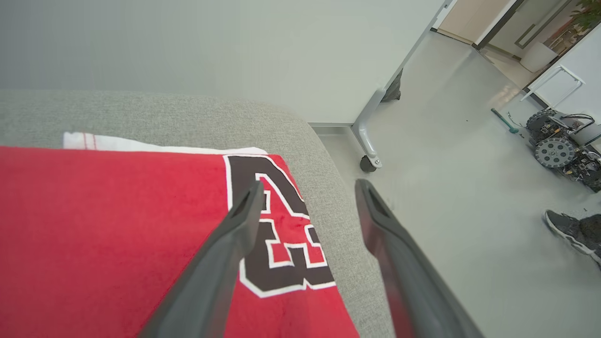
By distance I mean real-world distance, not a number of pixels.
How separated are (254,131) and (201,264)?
0.21m

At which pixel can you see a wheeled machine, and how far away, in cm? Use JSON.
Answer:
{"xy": [558, 150], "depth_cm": 141.3}

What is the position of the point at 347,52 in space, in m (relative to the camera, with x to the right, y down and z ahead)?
(0.129, -0.310, 0.620)

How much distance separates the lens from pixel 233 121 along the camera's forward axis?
265mm

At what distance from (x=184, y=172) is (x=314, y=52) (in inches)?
20.82

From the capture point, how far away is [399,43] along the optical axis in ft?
2.16

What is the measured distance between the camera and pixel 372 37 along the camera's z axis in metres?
0.61

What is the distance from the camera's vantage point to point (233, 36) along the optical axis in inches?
18.90

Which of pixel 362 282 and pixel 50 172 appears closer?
pixel 50 172

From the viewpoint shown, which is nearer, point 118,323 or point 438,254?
point 118,323

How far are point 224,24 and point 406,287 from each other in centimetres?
53.7

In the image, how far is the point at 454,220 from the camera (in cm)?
90.8

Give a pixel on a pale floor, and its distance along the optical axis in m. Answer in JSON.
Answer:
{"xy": [445, 211], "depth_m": 0.924}

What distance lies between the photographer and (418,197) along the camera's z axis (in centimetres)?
92.7

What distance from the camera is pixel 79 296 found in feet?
0.30

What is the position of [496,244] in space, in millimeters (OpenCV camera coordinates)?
(789, 310, 902)

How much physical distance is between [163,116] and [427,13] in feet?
2.31

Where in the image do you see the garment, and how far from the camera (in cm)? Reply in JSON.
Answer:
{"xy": [117, 234], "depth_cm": 11.5}

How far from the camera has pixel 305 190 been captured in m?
0.24

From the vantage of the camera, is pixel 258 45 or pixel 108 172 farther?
pixel 258 45
